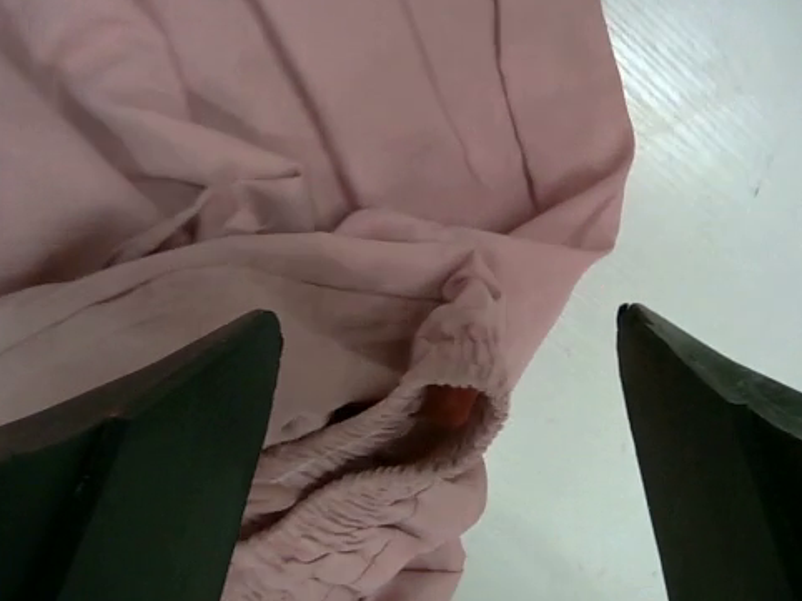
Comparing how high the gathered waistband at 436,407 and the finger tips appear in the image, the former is lower.
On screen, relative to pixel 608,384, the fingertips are higher.
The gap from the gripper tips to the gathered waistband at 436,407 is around 0.099 m.
